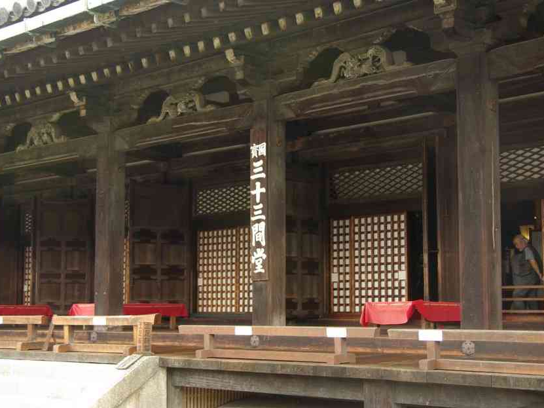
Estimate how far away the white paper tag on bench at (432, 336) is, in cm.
710.2
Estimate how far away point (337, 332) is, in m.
7.93
